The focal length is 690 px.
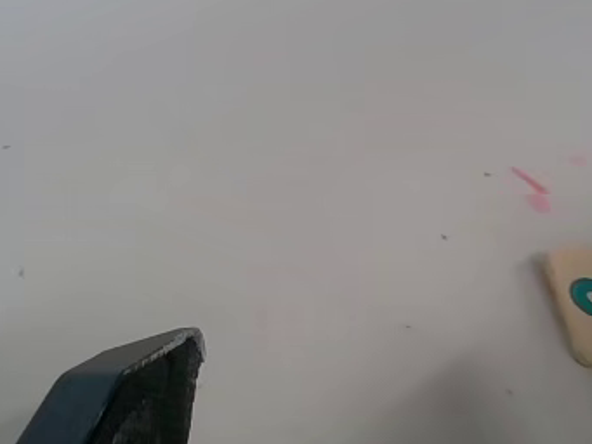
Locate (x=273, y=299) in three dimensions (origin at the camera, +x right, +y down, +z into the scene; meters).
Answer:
(-0.005, 0.018, 0.161)

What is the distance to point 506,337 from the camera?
15.6cm

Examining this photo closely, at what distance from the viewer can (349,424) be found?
0.446ft

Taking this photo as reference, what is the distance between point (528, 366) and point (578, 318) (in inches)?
0.81

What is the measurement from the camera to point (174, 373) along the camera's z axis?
0.092 m

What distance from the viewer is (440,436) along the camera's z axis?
0.135 metres

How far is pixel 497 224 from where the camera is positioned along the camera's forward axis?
18.7 cm

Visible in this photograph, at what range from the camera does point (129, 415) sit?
0.242ft

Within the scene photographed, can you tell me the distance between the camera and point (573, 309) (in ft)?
0.527

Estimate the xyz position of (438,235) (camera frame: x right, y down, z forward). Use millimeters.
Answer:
(38, 3, 182)

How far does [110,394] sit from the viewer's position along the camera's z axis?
71 mm

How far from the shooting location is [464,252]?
17.7cm

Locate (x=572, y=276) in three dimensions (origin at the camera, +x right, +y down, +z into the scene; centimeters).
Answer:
(7.1, 1.4, 16.9)
